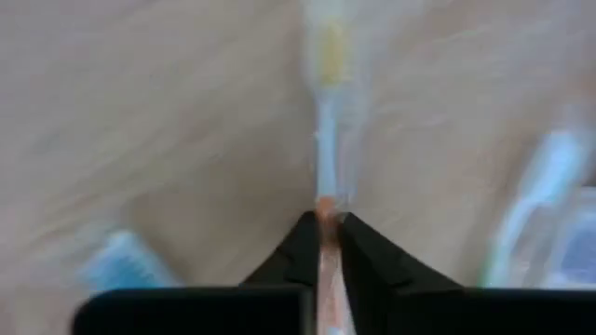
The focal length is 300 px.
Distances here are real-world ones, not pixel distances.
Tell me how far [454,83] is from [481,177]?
3.7 centimetres

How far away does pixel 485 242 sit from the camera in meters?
0.119

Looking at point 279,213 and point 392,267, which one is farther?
point 279,213

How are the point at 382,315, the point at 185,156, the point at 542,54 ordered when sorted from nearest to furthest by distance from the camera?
the point at 382,315, the point at 185,156, the point at 542,54

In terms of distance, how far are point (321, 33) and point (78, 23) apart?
64 mm

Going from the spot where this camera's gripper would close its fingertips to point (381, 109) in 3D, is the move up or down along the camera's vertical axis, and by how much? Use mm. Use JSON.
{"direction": "up", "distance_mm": 39}

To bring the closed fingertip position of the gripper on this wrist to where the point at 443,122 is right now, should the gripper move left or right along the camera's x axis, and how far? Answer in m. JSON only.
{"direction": "right", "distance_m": 0.040}

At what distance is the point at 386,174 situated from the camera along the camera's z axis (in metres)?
0.103

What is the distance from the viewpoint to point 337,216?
0.102 meters

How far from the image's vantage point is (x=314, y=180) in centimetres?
9.7

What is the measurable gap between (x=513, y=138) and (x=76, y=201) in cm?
14.7

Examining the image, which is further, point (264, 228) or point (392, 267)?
point (264, 228)

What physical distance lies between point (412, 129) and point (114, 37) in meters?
0.093

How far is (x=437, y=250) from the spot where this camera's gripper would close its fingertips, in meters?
0.043

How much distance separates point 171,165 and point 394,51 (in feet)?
0.253

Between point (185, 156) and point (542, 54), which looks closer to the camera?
point (185, 156)

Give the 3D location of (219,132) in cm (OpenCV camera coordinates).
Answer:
(-2.4, -1.1, 8.8)

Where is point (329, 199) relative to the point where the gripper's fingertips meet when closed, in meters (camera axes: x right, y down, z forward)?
(-0.001, -0.009, -0.010)

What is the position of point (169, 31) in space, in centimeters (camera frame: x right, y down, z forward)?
(-3.5, -3.8, 8.1)

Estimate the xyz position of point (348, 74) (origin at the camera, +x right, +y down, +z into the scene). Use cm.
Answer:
(1.5, -3.0, 9.4)

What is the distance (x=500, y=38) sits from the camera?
0.104m

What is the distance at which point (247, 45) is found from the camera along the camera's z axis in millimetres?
86

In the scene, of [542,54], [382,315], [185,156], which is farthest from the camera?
[542,54]

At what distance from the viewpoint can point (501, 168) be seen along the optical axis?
11.4cm

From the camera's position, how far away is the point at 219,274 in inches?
3.77

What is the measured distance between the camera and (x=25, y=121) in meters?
0.077
